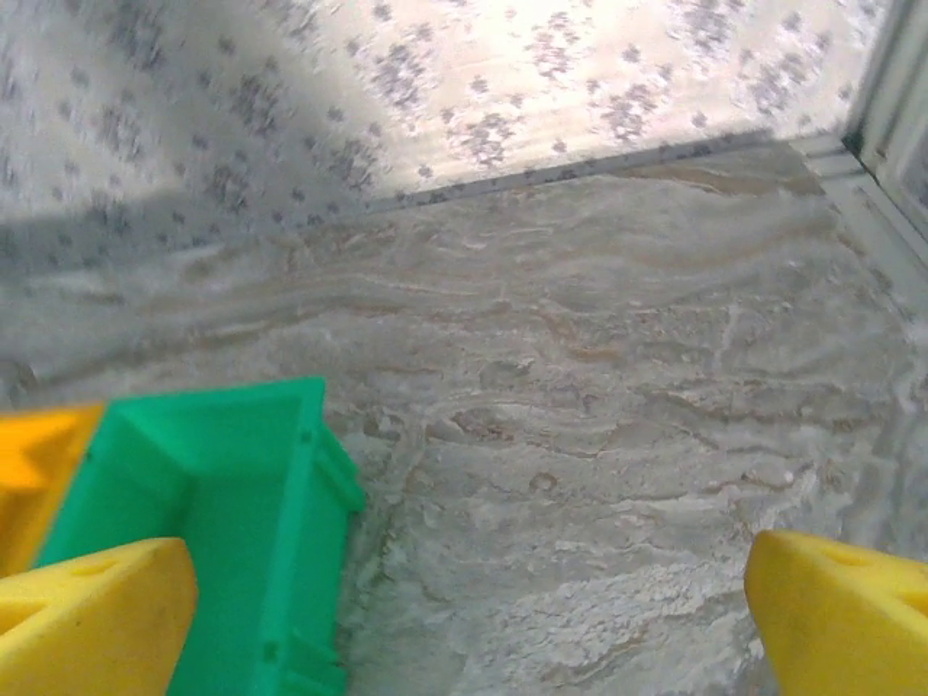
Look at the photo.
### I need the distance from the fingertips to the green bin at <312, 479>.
The gap between the jaw tips and the green bin at <312, 479> is about 178mm.

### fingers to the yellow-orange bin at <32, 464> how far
The separation between the fingertips and the yellow-orange bin at <32, 464> measures 345mm.

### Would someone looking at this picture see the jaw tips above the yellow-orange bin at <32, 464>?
No.

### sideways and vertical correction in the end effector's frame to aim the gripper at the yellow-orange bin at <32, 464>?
The alignment correction needed for the yellow-orange bin at <32, 464> in the gripper's frame is 253mm left and 128mm down.

